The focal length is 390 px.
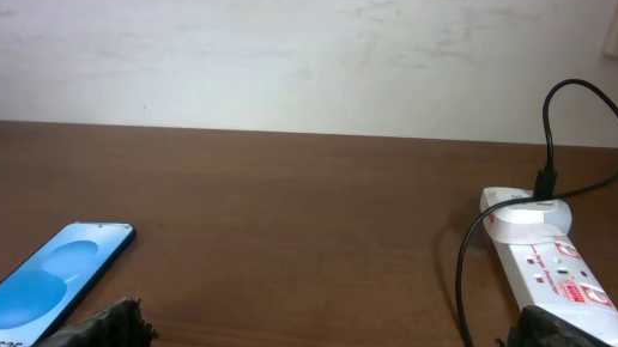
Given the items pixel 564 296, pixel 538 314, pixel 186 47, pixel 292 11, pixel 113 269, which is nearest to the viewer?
pixel 538 314

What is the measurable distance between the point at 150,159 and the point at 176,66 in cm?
15.9

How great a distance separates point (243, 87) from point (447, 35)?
313 millimetres

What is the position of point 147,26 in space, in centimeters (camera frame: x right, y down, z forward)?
(-23.9, -21.8, 59.4)

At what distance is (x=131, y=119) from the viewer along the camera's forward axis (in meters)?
0.67

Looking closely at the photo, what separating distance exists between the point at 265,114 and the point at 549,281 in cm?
46.5

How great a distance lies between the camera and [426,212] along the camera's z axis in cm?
43.1

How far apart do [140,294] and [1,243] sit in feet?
0.58

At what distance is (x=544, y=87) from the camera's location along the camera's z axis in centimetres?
55.3

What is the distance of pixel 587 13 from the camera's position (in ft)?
1.64

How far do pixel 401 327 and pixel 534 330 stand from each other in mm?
228

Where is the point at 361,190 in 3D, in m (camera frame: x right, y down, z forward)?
(0.064, 0.021, 0.473)

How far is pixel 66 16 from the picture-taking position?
60.3cm

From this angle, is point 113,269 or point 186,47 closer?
point 113,269

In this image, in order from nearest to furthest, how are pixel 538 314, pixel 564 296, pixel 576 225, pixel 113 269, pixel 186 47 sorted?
pixel 538 314
pixel 564 296
pixel 113 269
pixel 576 225
pixel 186 47

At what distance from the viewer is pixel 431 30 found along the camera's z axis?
540mm

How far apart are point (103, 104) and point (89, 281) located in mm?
417

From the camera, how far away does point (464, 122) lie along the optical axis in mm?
595

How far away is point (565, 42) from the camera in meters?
0.52

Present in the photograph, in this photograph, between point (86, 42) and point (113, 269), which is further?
point (86, 42)

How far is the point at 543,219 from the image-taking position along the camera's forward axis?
0.33m

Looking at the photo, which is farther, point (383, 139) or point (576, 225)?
point (383, 139)

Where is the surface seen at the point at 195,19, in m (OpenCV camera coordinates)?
(-0.164, -0.225, 0.579)
